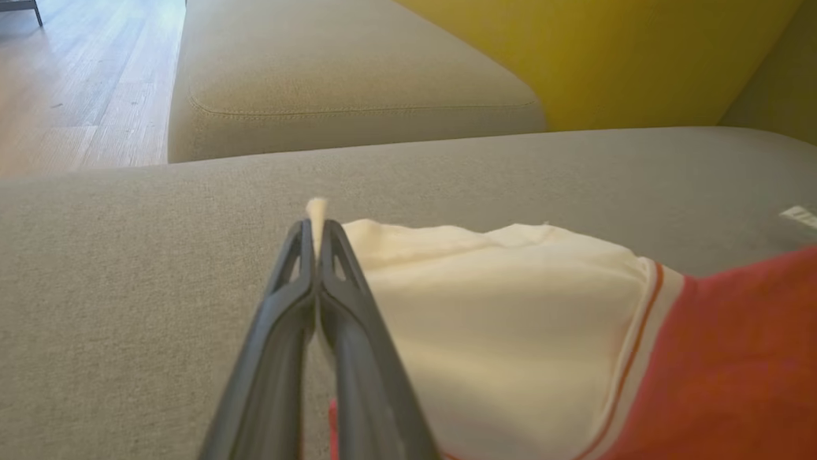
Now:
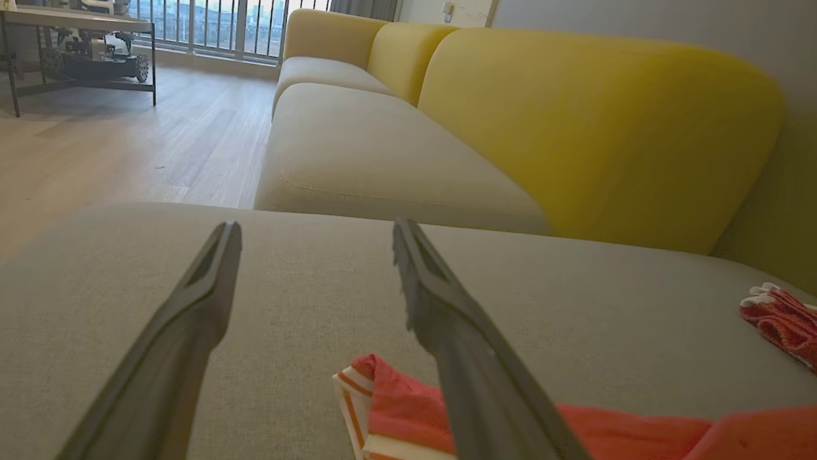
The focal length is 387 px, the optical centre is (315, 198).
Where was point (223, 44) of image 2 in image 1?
out of view
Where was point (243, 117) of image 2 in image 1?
[155, 25]
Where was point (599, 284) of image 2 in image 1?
[675, 207]
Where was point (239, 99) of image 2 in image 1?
[147, 2]
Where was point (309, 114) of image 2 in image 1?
[225, 5]
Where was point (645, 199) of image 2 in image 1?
[665, 64]
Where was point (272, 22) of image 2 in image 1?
out of view
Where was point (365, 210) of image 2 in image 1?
[317, 131]
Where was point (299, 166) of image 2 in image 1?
[216, 81]
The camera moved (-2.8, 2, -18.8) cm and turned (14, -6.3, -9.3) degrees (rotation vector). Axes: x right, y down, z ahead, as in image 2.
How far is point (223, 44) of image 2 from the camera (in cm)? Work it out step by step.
Match in image 1: out of view, so can't triangulate
Estimated depth ≈ 378.9 cm
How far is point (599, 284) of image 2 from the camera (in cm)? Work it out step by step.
Match in image 1: (675, 207)
Lens distortion: too large to triangulate
Estimated depth ≈ 42.3 cm
